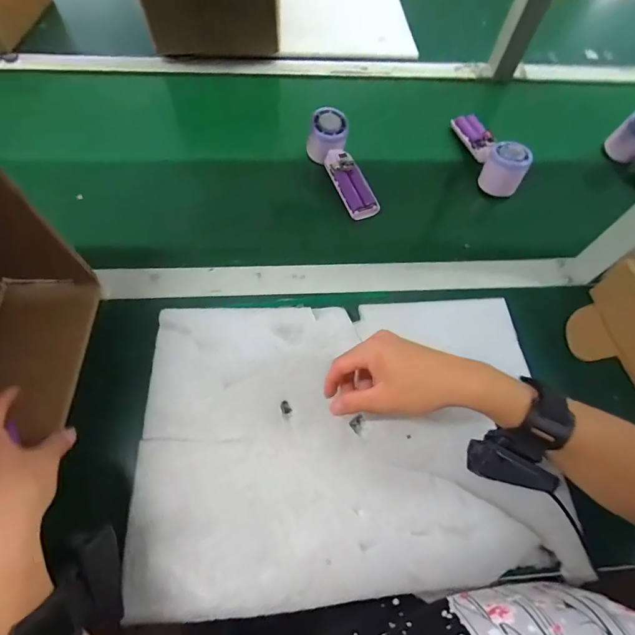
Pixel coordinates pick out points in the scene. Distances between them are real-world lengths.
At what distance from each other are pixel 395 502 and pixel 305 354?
167 millimetres

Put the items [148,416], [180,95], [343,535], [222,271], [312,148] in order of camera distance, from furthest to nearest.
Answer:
1. [180,95]
2. [312,148]
3. [222,271]
4. [148,416]
5. [343,535]

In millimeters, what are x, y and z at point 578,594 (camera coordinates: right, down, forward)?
(173, 184, 248)

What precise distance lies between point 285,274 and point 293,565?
11.89 inches

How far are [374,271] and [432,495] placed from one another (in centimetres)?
26.3

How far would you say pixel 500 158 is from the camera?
505mm

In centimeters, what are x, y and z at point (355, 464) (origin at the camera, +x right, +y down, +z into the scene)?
(3.7, 14.1, 36.0)

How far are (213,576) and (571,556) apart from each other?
31.6 centimetres

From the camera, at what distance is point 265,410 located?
1.256 feet

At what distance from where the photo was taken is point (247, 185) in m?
0.61

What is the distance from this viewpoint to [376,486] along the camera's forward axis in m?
0.35

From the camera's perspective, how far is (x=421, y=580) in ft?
1.03

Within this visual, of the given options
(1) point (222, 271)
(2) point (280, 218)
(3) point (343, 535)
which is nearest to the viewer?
(3) point (343, 535)

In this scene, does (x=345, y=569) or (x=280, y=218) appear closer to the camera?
(x=345, y=569)

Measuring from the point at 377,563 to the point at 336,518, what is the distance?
49 millimetres

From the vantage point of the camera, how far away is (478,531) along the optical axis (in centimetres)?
33.0

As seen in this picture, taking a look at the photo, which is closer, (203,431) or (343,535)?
(343,535)

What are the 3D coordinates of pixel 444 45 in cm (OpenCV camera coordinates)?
(29.4, -63.1, 86.9)

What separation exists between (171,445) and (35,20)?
801mm

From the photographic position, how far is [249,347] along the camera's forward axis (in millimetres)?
407

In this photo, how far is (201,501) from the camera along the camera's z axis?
34.3 centimetres

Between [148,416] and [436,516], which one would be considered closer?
[436,516]

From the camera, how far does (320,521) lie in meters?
0.34
